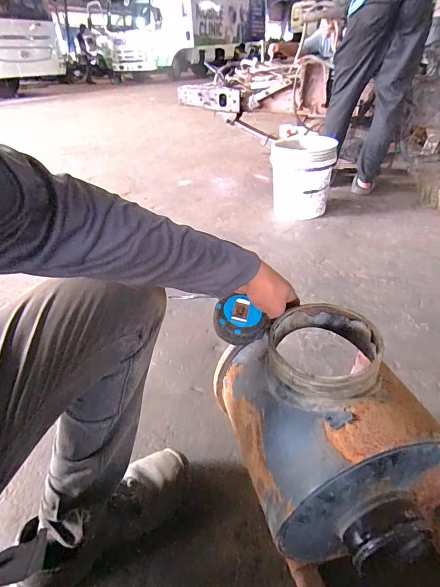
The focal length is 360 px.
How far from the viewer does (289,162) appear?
64.30 inches

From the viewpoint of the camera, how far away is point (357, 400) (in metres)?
0.44

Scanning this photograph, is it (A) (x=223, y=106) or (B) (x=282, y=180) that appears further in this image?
(A) (x=223, y=106)

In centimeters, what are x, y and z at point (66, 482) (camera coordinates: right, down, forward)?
(-21.7, 26.8, 50.4)

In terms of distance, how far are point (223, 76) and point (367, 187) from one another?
1309 millimetres

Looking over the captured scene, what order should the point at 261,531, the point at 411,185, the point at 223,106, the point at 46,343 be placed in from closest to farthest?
the point at 46,343 < the point at 261,531 < the point at 411,185 < the point at 223,106

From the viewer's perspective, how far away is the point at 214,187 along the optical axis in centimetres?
235.0

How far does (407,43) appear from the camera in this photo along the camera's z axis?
61.73 inches

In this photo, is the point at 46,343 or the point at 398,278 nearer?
the point at 46,343

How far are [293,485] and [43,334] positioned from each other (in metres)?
0.34

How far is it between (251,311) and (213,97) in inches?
91.25

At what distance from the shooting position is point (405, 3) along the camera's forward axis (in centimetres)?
146.4

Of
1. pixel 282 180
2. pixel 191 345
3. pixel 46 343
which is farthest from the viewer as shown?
pixel 282 180

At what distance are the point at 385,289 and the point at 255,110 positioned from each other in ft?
5.70

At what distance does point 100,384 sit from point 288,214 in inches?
58.83

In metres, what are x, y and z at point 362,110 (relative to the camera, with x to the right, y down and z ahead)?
(0.799, -1.024, 1.991)

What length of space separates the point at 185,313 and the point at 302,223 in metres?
0.83

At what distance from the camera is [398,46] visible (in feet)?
5.19

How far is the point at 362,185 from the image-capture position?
1.97 meters

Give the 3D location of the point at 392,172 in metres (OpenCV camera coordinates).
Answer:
(1.049, -0.737, 2.165)

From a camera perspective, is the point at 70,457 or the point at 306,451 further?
the point at 70,457

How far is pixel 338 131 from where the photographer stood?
219.9 centimetres

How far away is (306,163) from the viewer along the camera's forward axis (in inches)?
62.77
